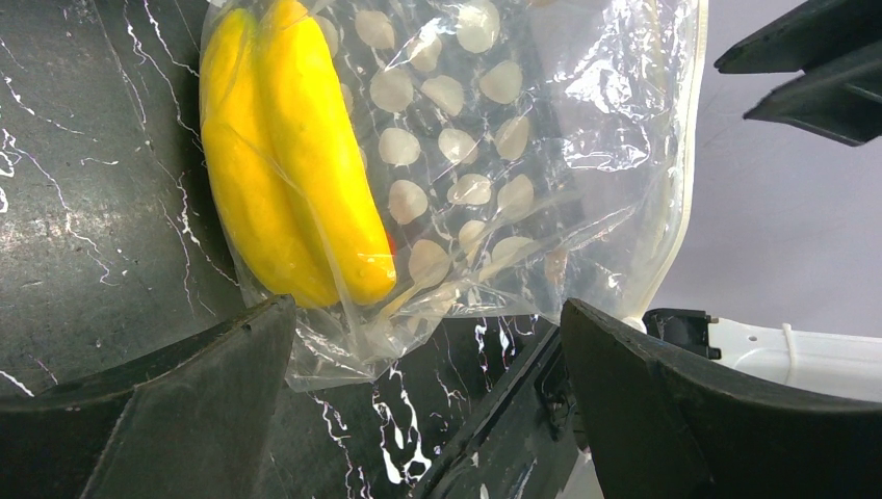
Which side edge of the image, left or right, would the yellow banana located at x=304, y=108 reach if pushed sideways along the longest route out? right
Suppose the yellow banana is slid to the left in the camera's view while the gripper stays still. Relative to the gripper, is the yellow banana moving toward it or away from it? away from it
